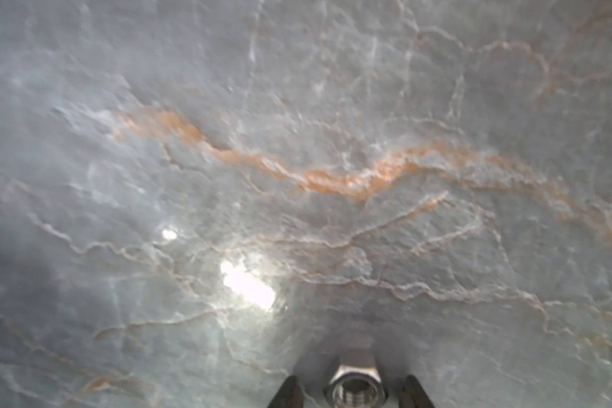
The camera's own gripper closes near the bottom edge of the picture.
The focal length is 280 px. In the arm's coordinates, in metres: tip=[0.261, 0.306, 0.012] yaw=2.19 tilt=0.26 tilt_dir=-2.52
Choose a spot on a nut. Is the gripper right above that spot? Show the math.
Nut: pixel (355, 393)
Where the gripper would land: (349, 395)
Gap right in the picture ≈ 0.002 m
Gap up in the picture ≈ 0.002 m
Picture right, in the arm's axes = (cos(yaw), sin(yaw)) = (cos(2.19), sin(2.19)) = (-0.580, 0.814)
Picture up, in the arm's axes = (-sin(yaw), cos(yaw)) = (-0.814, -0.580)
Move = gap right * picture right + gap up * picture up = 0.002 * (-0.580, 0.814) + 0.002 * (-0.814, -0.580) = (-0.003, 0.000) m
Goal = tip + move = (0.261, 0.306) + (-0.003, 0.000) = (0.258, 0.306) m
Distance to move = sqrt((-0.003)^2 + 0.000^2) = 0.003 m
Lined up (within 0.02 m)? 0.003 < 0.02, so yes
